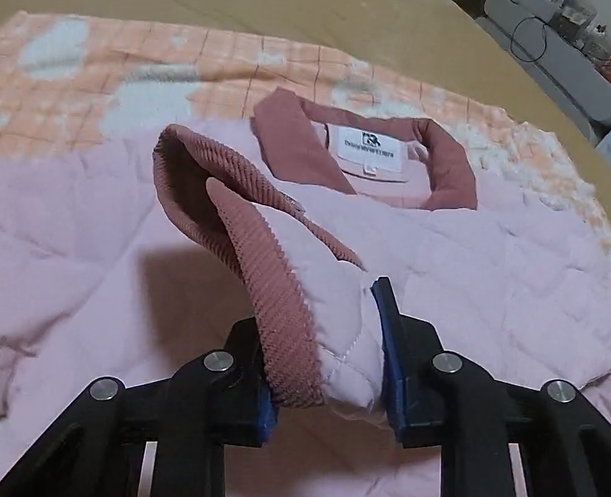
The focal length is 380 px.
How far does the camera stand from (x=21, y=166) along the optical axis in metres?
0.217

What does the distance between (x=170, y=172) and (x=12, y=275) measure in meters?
0.134

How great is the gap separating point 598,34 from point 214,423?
227.6 centimetres

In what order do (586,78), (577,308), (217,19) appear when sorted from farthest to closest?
(586,78) > (217,19) > (577,308)

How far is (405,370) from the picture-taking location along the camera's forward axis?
0.079 metres

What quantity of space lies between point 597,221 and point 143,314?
64.0 cm

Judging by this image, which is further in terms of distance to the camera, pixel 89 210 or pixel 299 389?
pixel 89 210

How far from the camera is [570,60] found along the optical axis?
1.266m

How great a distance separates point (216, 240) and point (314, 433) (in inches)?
5.11

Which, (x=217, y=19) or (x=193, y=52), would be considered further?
(x=217, y=19)

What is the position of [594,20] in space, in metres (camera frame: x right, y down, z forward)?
(1.617, -1.221, 1.367)

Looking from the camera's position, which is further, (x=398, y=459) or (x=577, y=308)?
(x=577, y=308)

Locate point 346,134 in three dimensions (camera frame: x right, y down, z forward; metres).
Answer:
(0.041, -0.114, 0.366)

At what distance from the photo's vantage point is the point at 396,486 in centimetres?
18.6

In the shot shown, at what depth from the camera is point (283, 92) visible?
13.86 inches

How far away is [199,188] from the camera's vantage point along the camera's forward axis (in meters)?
0.141

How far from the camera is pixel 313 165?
1.013 ft

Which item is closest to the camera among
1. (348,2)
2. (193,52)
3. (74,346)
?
(74,346)

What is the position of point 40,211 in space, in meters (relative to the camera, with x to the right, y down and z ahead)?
(-0.177, -0.018, 0.207)

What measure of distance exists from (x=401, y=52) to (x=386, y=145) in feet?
1.209

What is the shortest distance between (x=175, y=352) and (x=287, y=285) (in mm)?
128

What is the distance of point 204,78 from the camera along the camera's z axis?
0.389 metres

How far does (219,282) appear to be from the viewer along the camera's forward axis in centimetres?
23.2
